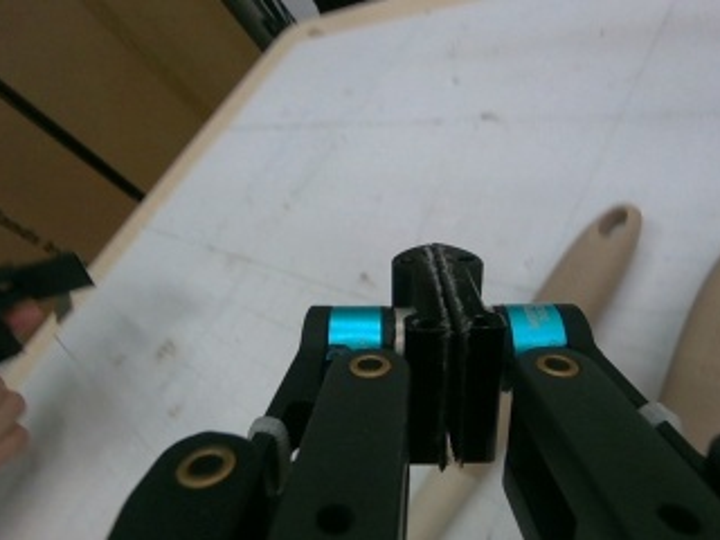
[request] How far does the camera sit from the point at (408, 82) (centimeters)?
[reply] around 35.1 centimeters
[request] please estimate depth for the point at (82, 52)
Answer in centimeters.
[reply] around 158.1 centimeters
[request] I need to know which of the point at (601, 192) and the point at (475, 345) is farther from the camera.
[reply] the point at (601, 192)
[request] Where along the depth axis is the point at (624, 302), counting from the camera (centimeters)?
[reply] around 17.2 centimeters
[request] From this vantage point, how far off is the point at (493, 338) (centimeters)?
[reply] around 7.3 centimeters
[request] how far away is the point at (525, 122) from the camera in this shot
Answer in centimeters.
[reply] around 25.6 centimeters
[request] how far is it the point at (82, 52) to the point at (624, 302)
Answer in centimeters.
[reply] around 185.1 centimeters
